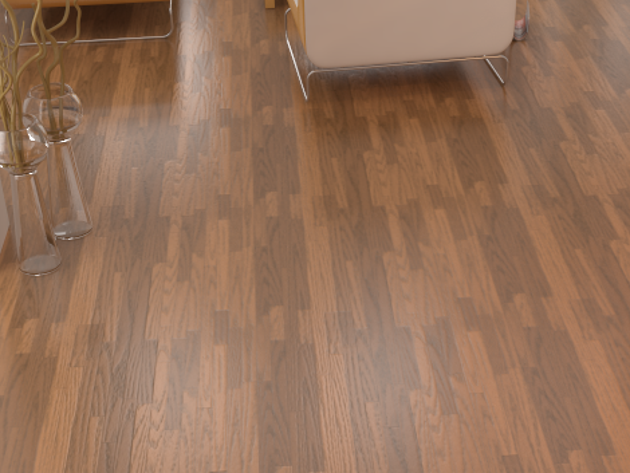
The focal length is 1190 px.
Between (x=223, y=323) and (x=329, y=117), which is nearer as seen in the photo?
(x=223, y=323)

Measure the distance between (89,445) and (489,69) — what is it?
3.01 meters

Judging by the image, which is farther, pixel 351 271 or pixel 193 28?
pixel 193 28

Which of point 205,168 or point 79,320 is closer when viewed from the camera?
point 79,320

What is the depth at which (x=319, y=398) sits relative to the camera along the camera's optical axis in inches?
137

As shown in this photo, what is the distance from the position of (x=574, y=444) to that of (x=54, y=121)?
2.03 m

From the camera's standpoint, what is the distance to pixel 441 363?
3602 millimetres

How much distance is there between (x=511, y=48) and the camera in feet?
19.0

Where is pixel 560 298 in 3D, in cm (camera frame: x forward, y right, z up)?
(390, 81, -20)

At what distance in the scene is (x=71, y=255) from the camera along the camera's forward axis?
13.9 ft

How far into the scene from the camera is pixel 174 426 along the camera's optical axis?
337cm

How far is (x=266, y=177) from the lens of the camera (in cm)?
470

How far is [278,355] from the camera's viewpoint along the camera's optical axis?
12.0 ft

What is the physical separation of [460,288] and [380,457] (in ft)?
2.96

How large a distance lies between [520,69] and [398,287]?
1961mm

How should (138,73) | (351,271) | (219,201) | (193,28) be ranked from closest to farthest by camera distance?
(351,271)
(219,201)
(138,73)
(193,28)

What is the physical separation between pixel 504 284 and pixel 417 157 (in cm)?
99

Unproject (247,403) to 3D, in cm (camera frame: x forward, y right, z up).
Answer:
(346, -20, -49)

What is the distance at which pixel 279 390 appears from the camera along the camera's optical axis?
351 cm

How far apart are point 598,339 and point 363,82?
2167 mm

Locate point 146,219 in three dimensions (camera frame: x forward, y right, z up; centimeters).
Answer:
(444, -62, 6)

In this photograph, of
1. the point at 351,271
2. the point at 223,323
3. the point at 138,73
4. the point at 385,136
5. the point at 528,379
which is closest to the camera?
the point at 528,379

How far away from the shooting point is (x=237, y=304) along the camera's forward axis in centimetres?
392
